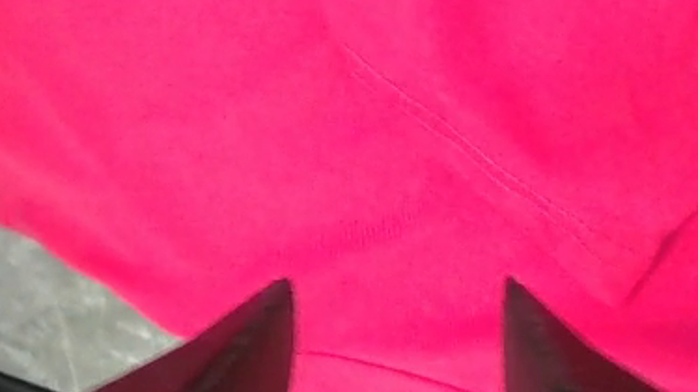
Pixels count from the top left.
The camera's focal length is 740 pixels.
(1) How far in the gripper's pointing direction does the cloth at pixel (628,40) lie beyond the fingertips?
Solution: 6.6 cm
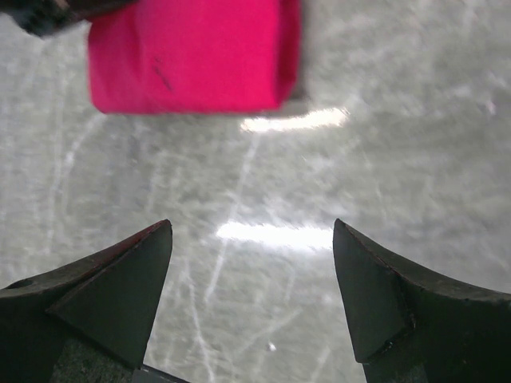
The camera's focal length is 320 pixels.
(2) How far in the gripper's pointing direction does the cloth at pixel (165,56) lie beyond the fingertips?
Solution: 18.4 cm
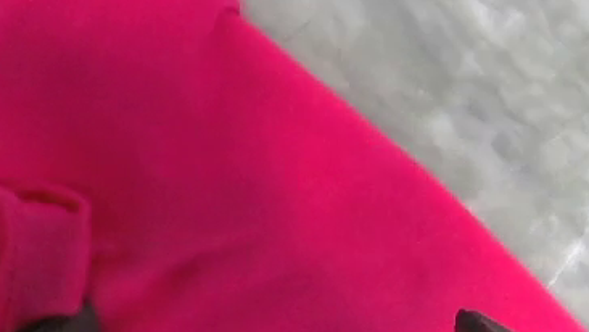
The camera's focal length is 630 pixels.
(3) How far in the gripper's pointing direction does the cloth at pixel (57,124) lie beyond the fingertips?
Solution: 2.0 cm
